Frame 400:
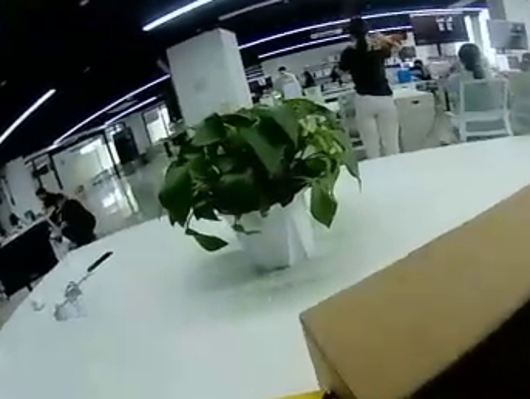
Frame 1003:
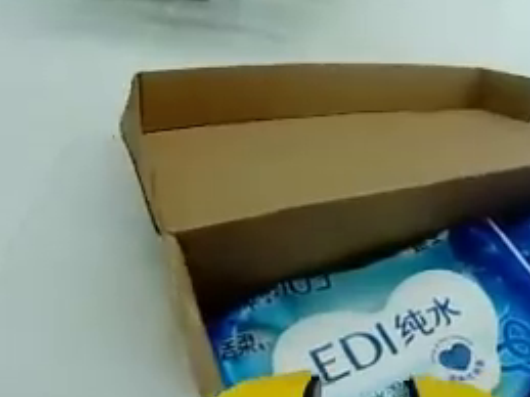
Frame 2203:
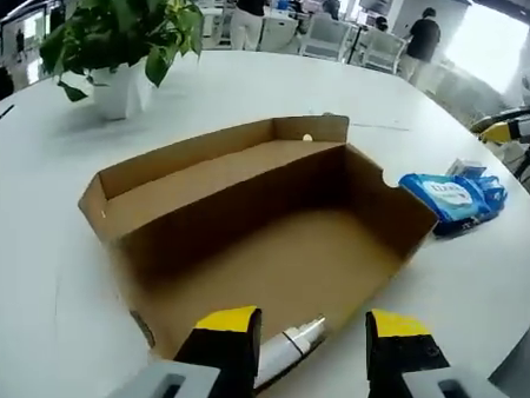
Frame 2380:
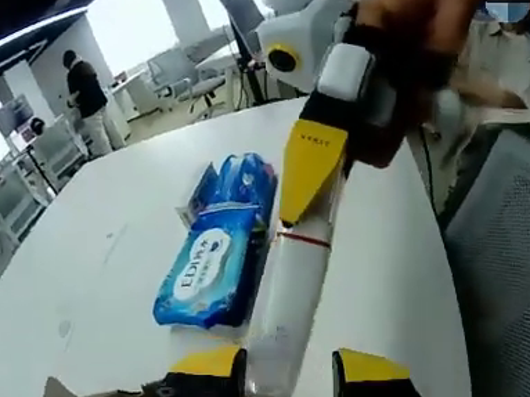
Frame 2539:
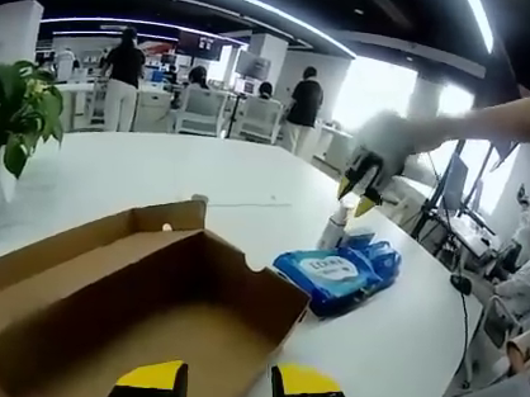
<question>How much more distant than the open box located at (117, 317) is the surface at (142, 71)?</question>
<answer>By about 2.14 m.</answer>
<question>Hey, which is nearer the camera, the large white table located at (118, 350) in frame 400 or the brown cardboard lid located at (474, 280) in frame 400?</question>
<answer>The brown cardboard lid sits closer.</answer>
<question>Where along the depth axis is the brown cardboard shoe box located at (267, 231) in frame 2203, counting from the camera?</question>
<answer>About 0.30 m from the camera.</answer>
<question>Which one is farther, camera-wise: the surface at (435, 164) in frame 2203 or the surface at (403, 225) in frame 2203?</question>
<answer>The surface at (435, 164) in frame 2203 is more distant.</answer>
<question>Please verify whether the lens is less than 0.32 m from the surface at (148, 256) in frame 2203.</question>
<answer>Yep</answer>
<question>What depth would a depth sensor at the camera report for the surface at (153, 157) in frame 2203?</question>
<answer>Looks like 0.31 m.</answer>
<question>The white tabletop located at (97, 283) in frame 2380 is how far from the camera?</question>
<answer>I'd estimate 0.45 m.</answer>
